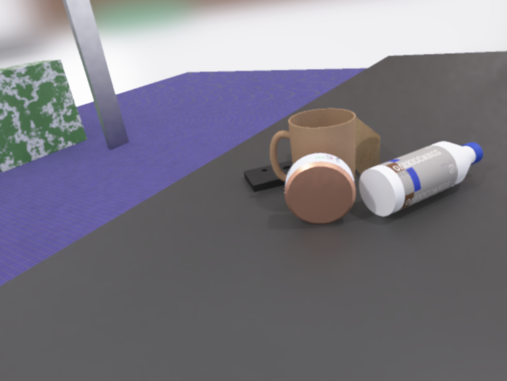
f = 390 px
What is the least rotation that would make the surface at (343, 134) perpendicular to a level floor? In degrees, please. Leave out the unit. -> 0
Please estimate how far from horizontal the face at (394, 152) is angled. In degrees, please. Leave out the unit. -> 0
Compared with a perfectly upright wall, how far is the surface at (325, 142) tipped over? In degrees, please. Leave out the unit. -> 1
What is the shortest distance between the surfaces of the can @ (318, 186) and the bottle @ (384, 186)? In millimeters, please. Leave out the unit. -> 17
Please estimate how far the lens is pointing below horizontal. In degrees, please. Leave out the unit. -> 26
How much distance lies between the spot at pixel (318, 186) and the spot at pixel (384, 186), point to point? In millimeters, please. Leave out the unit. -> 80
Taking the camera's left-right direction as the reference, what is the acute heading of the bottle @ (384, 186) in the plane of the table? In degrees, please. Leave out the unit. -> 29
